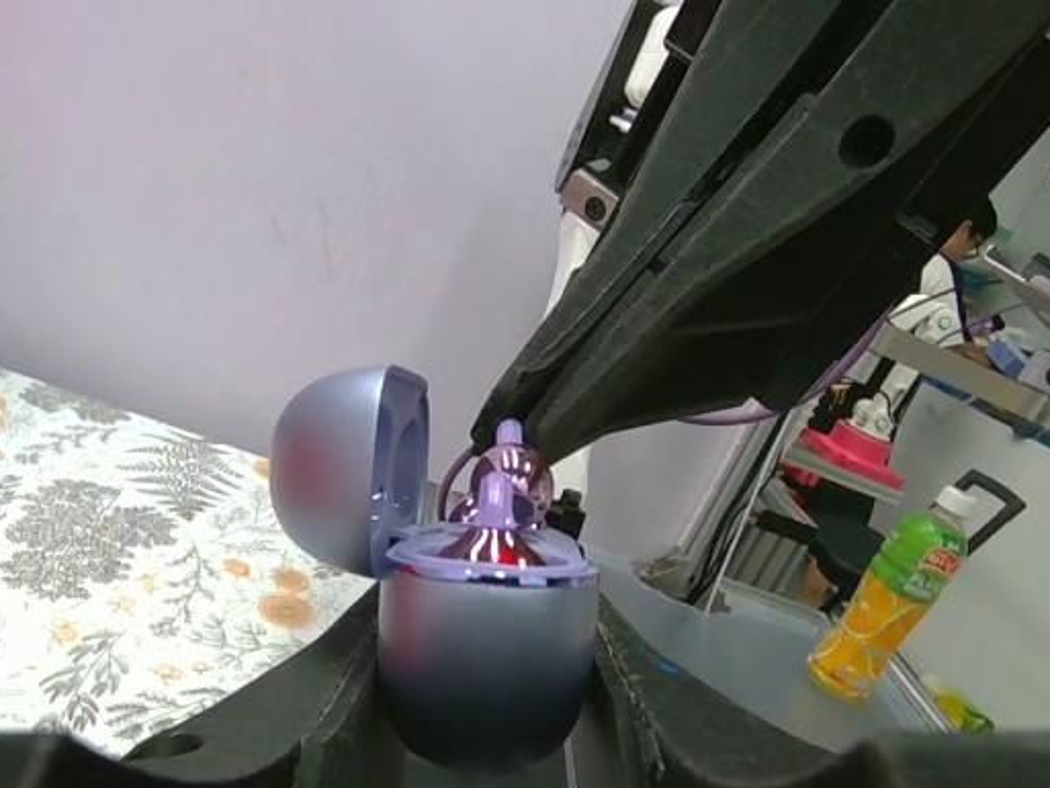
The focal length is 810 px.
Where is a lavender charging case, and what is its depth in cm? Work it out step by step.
Pixel: (484, 643)
Opposite edges: (341, 372), (552, 751)
Span in the image = sqrt((552 - 341)**2 + (751 - 372)**2) = 434 px
True span ~ 5.0 cm
Depth = focal length * true span / span in the image = 810 * 5.0 / 434 = 9.3 cm
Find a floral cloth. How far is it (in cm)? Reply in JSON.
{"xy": [78, 567], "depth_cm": 51.5}
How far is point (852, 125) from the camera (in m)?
0.133
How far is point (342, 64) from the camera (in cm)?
66.9
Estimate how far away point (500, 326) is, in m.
0.763
